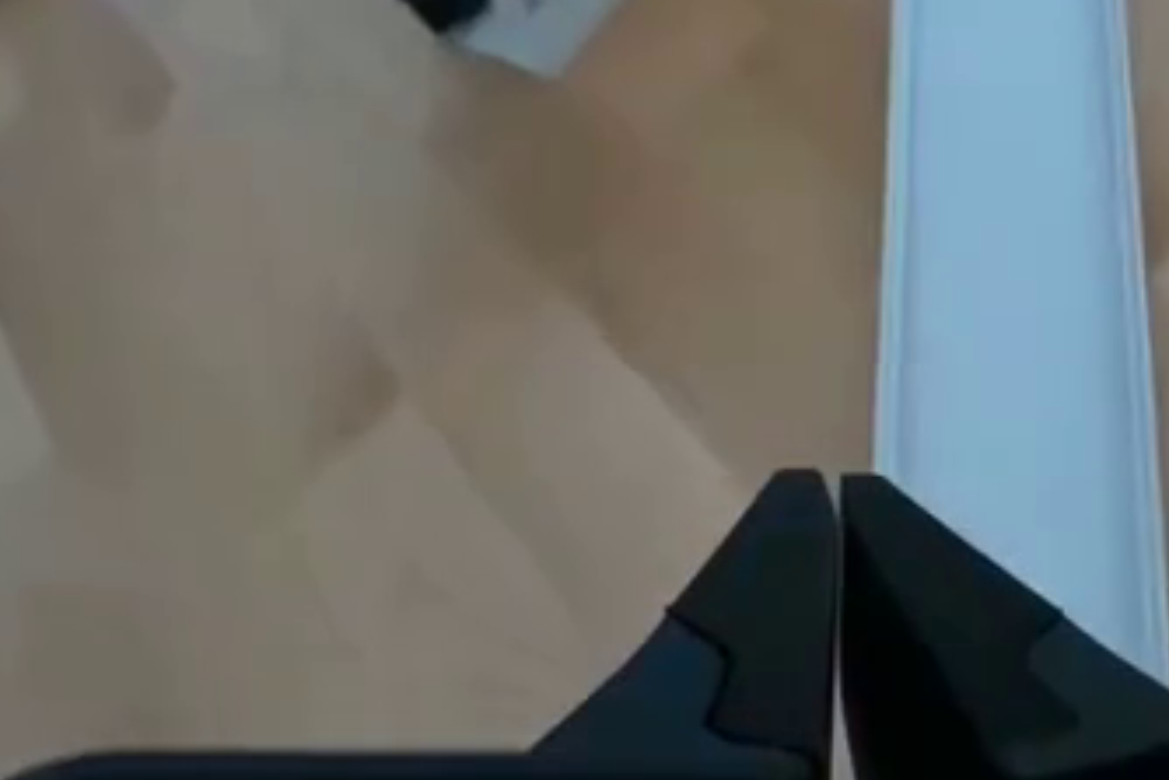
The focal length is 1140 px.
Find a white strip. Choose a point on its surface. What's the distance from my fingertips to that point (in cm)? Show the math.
Where the fingertips would meet: pixel (812, 519), depth ≈ 10.9 cm
White strip: pixel (1016, 442), depth ≈ 22.5 cm
Forward = object depth - fingertip depth = 22.5 - 10.9 = 11.6 cm
Right of the fingertips ≈ 5.2 cm
Down from the fingertips ≈ 0.5 cm
Total distance = √(forward² + right² + down²) = √(11.6² + 5.2² + 0.5²) = 12.7 cm
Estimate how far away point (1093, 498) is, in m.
0.215
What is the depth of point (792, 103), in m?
0.286
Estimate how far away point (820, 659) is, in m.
0.069
